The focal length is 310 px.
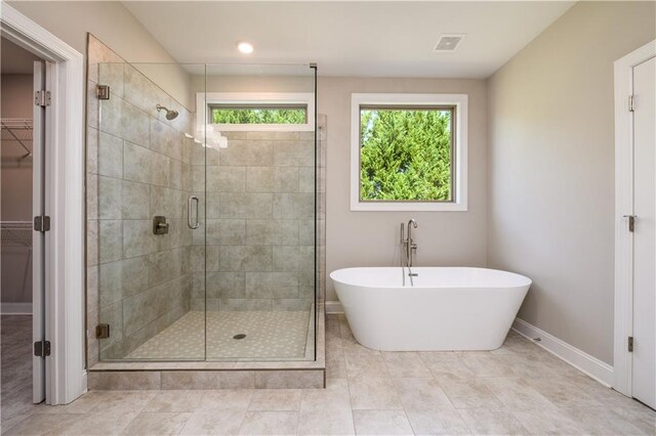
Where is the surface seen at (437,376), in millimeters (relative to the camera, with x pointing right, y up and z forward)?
(745, -1081, 2094)

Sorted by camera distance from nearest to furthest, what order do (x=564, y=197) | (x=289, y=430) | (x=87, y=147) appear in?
1. (x=289, y=430)
2. (x=87, y=147)
3. (x=564, y=197)

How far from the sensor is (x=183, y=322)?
8.46 ft

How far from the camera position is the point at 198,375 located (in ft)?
6.37

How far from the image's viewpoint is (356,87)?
10.9 ft

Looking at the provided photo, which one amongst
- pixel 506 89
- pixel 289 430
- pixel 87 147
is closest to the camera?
pixel 289 430

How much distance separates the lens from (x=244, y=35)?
255 cm

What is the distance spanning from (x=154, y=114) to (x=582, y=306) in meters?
3.52

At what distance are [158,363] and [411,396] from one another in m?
1.63

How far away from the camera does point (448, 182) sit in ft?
11.7

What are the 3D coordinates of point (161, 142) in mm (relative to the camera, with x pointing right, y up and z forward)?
(-1369, 619, 2521)

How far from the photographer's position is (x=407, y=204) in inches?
133

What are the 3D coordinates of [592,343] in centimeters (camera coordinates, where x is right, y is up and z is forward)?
(180, -85, 208)

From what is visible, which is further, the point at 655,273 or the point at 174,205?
the point at 174,205

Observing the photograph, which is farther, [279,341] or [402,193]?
[402,193]

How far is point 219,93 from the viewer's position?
259 centimetres

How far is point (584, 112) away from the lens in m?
2.15

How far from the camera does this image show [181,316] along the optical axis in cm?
263

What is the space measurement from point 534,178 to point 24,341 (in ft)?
15.2

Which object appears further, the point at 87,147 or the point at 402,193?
the point at 402,193

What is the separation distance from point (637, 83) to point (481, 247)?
1973 mm

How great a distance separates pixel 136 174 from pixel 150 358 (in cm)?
133

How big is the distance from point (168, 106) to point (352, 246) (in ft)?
7.13
